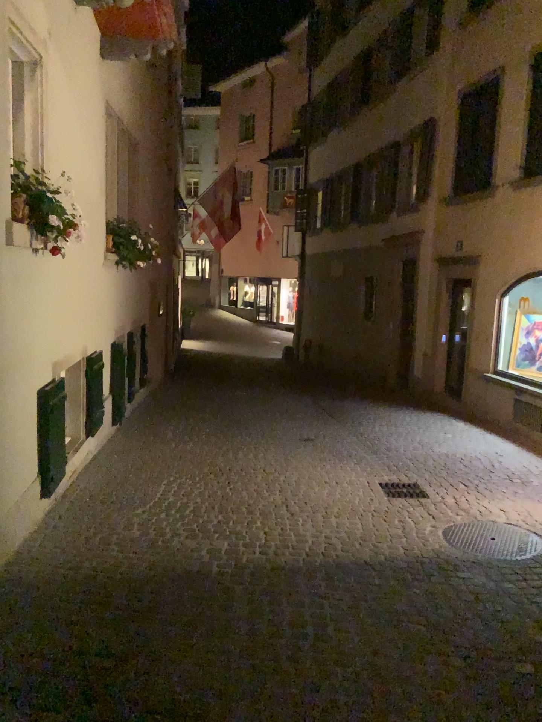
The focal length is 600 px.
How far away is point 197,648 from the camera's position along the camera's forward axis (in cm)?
284

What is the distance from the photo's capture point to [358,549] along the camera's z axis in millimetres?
4121

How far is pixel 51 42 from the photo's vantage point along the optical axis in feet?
14.3

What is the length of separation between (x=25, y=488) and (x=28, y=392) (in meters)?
0.63

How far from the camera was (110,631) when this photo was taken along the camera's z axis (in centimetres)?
294

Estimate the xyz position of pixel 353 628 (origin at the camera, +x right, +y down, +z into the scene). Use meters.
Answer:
(0.42, 1.41, 3.07)

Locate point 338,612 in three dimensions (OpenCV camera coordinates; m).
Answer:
(0.37, 1.40, 3.24)

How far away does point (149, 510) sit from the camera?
4648 mm

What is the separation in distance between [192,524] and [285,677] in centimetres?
191

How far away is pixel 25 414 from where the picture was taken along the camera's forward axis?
13.0ft

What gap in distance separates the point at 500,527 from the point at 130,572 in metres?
2.81

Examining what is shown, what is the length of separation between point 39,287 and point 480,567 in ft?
11.4

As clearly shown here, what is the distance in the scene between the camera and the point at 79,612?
311cm

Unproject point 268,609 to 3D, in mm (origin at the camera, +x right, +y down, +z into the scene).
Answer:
(-9, 1386, 3248)

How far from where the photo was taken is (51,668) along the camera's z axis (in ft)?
8.66

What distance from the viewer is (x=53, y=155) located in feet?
14.1
